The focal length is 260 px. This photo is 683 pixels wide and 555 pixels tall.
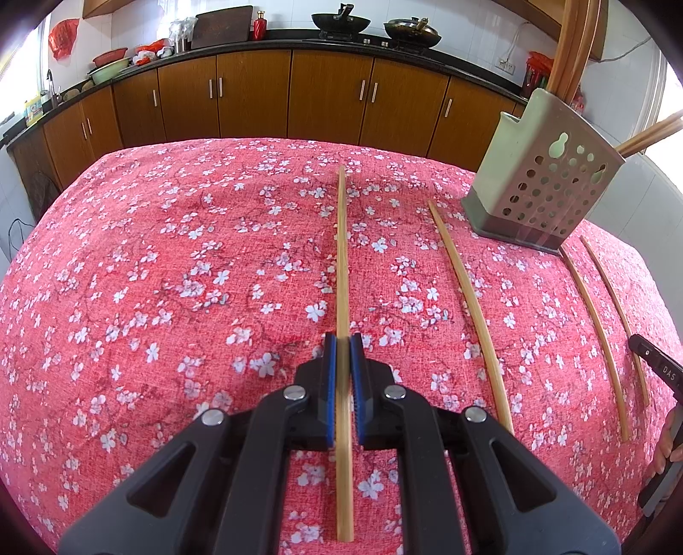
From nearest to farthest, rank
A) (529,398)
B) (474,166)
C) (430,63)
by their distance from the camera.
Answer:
(529,398) → (430,63) → (474,166)

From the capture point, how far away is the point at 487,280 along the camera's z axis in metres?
0.176

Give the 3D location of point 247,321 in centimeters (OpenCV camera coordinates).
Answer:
(-4.9, 2.2, 13.2)

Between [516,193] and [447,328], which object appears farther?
[516,193]

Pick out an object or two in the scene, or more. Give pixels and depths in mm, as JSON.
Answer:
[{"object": "chopstick", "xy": [342, 255], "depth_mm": 167}]

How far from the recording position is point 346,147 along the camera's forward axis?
0.929 feet

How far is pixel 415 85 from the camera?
984 mm

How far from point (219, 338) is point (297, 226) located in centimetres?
9.6

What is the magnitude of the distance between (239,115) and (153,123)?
58.6 cm

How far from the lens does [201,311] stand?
13.1cm

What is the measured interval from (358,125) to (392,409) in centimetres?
139.2

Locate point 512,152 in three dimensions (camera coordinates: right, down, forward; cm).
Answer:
(13.7, -10.1, 15.7)

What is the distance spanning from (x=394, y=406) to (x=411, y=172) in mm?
253

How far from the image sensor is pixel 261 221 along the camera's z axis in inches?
7.20

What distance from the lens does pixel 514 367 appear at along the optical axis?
0.434ft

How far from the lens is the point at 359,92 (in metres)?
1.039

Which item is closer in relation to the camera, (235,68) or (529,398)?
(529,398)

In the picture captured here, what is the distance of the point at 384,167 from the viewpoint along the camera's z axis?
0.845ft
